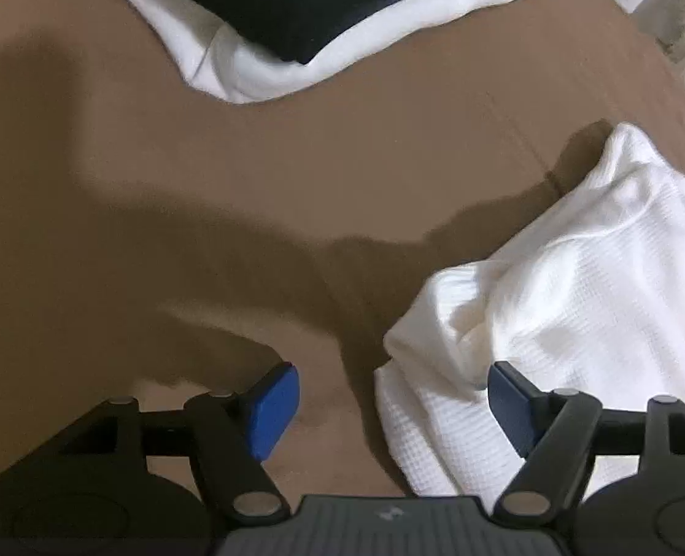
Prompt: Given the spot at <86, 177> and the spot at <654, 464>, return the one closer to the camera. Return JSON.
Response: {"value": "spot at <654, 464>"}

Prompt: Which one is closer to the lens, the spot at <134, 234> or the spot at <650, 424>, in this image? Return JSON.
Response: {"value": "spot at <650, 424>"}

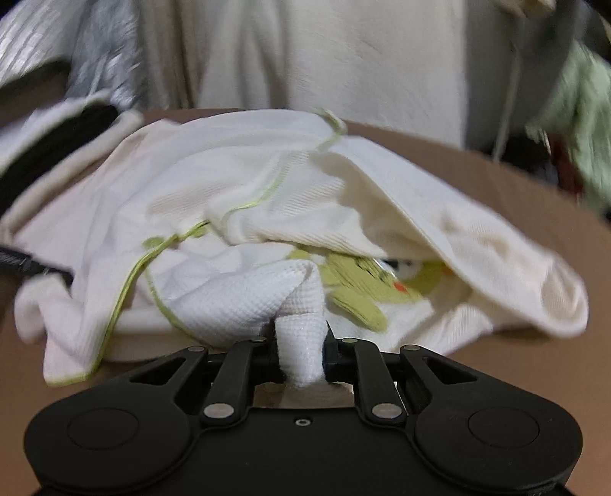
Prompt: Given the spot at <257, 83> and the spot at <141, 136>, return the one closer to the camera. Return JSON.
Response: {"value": "spot at <141, 136>"}

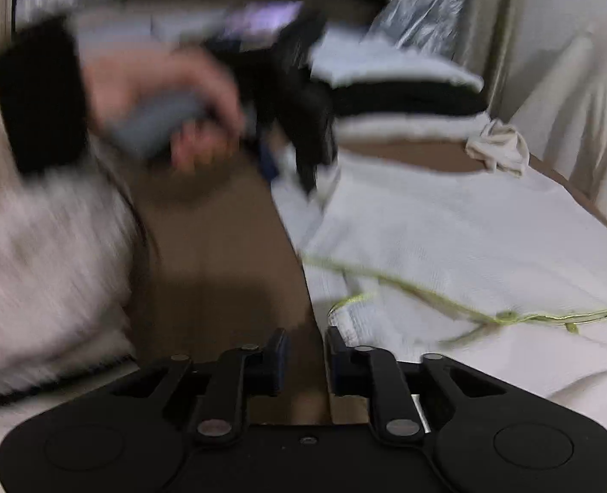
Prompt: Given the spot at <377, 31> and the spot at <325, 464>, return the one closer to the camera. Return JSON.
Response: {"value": "spot at <325, 464>"}

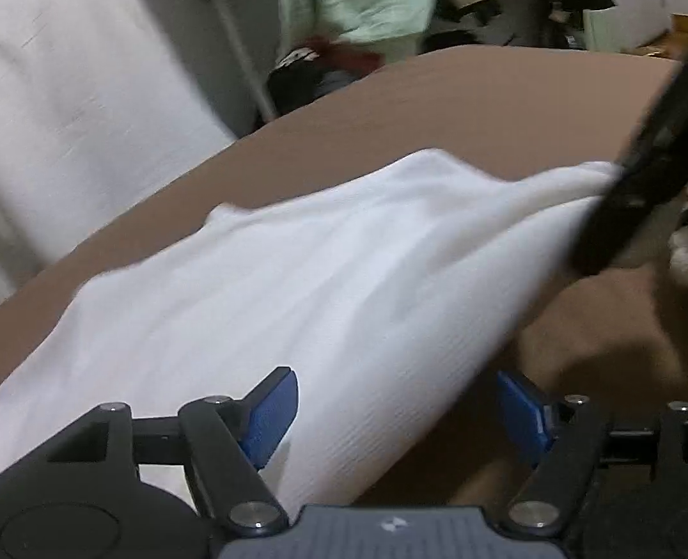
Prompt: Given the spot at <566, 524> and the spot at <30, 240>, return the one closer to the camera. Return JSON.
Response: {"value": "spot at <566, 524>"}

